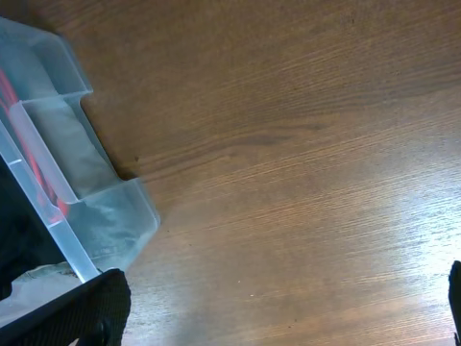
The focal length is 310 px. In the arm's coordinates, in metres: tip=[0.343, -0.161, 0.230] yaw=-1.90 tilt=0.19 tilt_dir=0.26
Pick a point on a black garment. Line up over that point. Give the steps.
Black garment: pixel (14, 248)
Where the gripper would land: (301, 144)
Gap right in the picture ~ -0.285 m
Gap up in the picture ~ -0.100 m
Picture right, in the arm's axes = (cos(yaw), sin(yaw)) = (cos(-1.90), sin(-1.90)) = (-0.323, -0.946)
Picture up, in the arm's axes = (-sin(yaw), cos(yaw)) = (0.946, -0.323)
Move = gap right * picture right + gap up * picture up = -0.285 * (-0.323, -0.946) + (-0.100) * (0.946, -0.323) = (-0.003, 0.302) m
New position = tip + move = (0.343, -0.161) + (-0.003, 0.302) = (0.340, 0.141) m
Distance to move = sqrt((-0.003)**2 + 0.302**2) = 0.302 m
Lined up before the move (within 0.02 m)? 0.302 >= 0.02, so no
